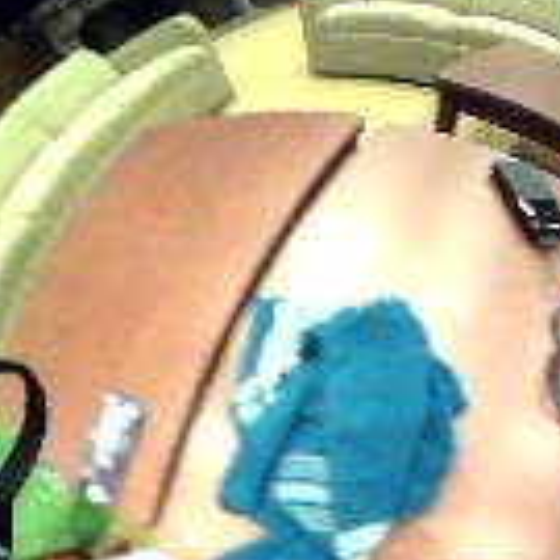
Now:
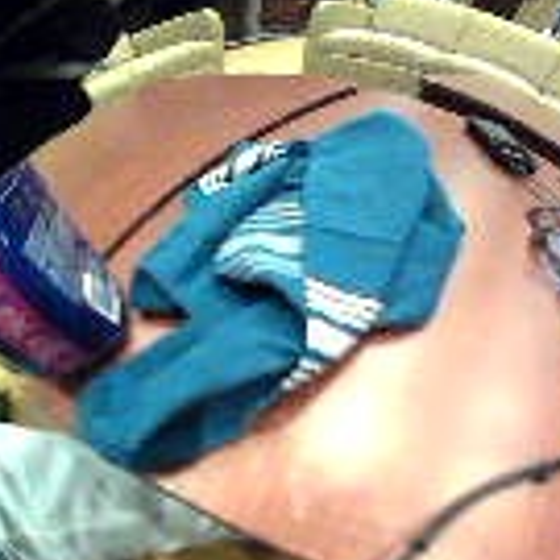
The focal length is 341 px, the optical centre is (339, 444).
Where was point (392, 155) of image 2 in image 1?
[392, 366]
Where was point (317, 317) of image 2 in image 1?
[342, 543]
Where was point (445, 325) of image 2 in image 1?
[448, 501]
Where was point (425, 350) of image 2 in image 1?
[431, 535]
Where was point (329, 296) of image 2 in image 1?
[349, 527]
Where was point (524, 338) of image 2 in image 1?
[517, 500]
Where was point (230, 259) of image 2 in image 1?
[273, 502]
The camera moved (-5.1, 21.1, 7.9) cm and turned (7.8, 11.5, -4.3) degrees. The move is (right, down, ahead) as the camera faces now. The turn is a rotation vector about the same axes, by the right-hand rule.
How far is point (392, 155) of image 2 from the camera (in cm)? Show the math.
Match in image 1: (392, 366)
Lens distortion: too large to triangulate
Depth ≈ 21.1 cm
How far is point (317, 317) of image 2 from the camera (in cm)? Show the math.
Match in image 1: (342, 543)
Lens distortion: too large to triangulate
Depth ≈ 20.7 cm
